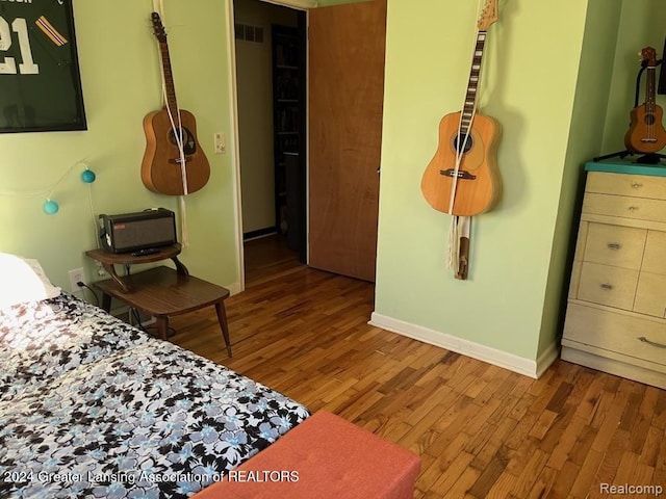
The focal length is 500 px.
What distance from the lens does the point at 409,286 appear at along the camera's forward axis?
2.87 meters

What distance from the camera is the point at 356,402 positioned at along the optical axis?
7.45ft

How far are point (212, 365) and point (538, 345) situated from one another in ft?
5.42

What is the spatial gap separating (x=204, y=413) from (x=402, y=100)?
1.93 meters

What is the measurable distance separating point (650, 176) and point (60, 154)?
277cm

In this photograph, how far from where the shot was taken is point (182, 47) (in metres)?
2.84

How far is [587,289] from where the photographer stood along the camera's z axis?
2506 mm

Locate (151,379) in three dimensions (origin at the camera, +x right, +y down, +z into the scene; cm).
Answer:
(-56, 40, 153)

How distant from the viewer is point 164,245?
263 cm

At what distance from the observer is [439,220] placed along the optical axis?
2656mm

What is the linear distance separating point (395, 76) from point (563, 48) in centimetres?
84

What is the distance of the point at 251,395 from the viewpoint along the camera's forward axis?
1466mm

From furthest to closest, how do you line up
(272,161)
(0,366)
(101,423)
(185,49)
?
1. (272,161)
2. (185,49)
3. (0,366)
4. (101,423)

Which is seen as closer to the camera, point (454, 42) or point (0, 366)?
point (0, 366)

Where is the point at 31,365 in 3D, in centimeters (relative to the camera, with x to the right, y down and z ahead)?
(-102, 39, 168)

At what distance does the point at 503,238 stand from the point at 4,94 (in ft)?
7.84

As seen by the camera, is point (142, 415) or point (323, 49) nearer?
point (142, 415)

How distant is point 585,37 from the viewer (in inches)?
83.0

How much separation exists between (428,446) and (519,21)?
1876 millimetres

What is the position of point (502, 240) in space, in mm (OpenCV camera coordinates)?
(842, -44, 2471)

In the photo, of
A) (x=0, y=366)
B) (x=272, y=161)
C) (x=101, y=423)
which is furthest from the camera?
(x=272, y=161)

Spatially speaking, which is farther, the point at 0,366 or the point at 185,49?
the point at 185,49

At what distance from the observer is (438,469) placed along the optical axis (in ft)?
6.11
